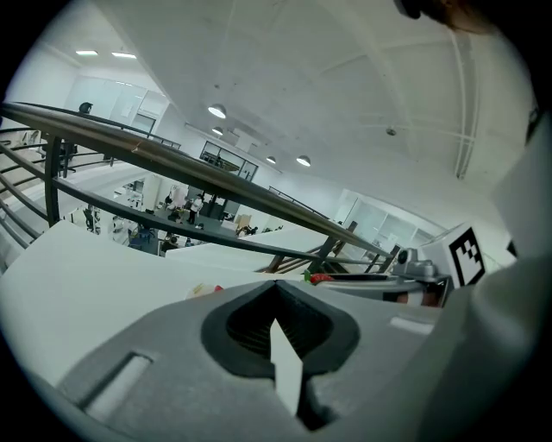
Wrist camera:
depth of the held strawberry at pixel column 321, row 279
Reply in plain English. 0.13m, roughly.
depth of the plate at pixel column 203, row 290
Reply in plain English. 0.25m, roughly.
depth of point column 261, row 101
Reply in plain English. 3.52m, roughly.
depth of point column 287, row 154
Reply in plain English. 6.53m, roughly.
